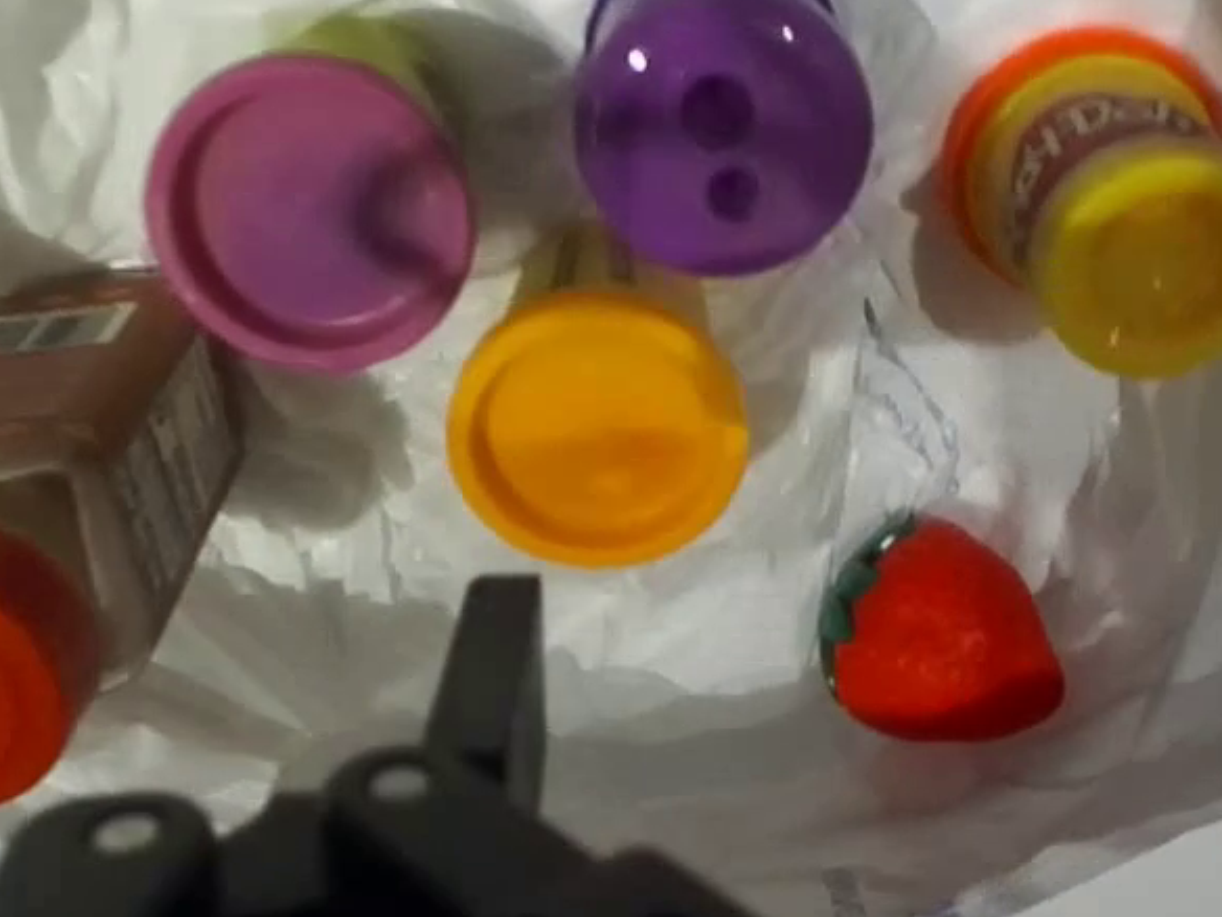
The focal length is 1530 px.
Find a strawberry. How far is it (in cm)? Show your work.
Pixel: (946, 637)
Opposite edges: (887, 521), (968, 741)
Apparent size = √((968 - 887)² + (741 - 521)²) = 234 px
True size ≈ 4.7 cm
Distance = focal length × true size / apparent size = 1530 × 4.7 / 234 = 30.7 cm
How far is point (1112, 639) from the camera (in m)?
0.309
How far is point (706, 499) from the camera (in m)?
0.260
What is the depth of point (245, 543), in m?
0.324
